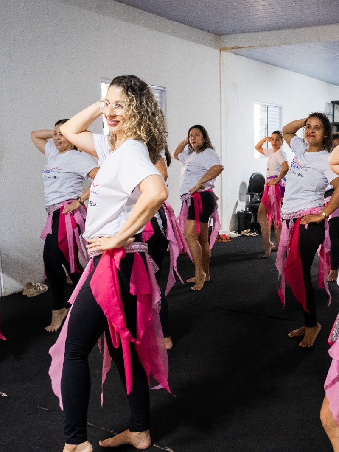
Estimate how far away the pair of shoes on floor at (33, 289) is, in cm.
461.7
